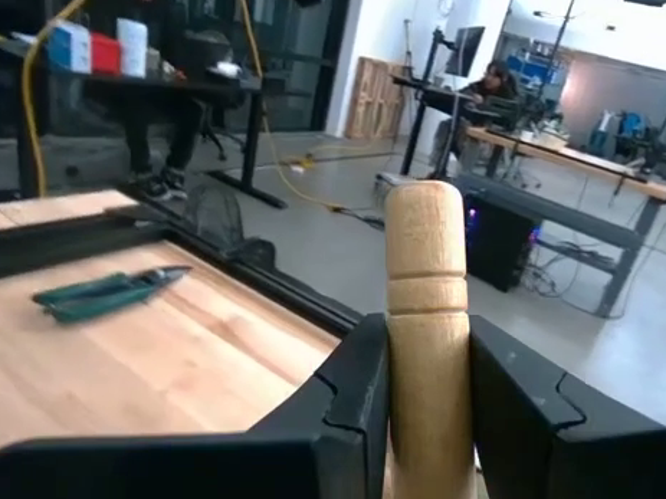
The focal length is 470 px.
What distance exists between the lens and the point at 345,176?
180.25 inches

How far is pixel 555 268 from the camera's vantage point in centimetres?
323.0

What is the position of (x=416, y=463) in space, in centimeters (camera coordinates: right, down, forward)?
(1.6, 4.0, 8.6)

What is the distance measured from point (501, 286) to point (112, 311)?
2.78 meters

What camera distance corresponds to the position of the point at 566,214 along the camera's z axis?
2839 millimetres

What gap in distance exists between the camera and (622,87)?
436.3 cm

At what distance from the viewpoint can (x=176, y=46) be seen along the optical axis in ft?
8.66

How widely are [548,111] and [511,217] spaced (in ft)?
3.62

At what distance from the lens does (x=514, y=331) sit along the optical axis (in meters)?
2.45

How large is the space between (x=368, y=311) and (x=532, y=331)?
94.3cm

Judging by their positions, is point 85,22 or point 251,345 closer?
point 251,345

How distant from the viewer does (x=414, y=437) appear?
3.41 inches

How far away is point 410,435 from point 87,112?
3662mm

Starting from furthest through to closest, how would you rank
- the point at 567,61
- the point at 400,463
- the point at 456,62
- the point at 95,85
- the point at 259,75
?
the point at 567,61, the point at 456,62, the point at 259,75, the point at 95,85, the point at 400,463

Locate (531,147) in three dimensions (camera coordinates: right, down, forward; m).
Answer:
(1.258, -0.647, 2.831)

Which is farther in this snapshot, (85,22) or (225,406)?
(85,22)

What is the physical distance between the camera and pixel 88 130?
3.37 meters

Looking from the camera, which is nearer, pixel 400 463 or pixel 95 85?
pixel 400 463

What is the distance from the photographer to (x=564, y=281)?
3153 mm

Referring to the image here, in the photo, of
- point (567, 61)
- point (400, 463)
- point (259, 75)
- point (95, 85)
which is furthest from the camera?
point (567, 61)

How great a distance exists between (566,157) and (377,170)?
2.43 m

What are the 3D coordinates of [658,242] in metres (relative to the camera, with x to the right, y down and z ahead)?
(3.487, -0.079, 4.622)

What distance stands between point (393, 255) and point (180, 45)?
2.90m
